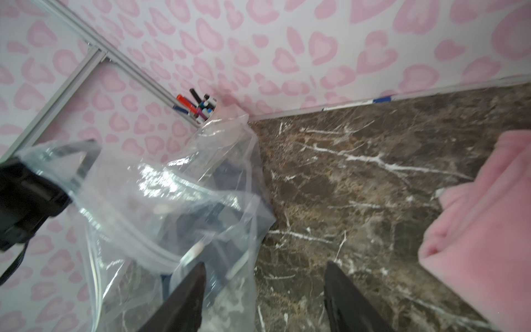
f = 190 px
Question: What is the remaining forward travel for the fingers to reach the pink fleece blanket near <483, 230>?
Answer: About 79 millimeters.

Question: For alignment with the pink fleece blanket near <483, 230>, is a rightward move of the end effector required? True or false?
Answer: True

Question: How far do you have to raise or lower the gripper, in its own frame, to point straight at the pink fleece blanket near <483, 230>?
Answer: Down by 48 millimeters.

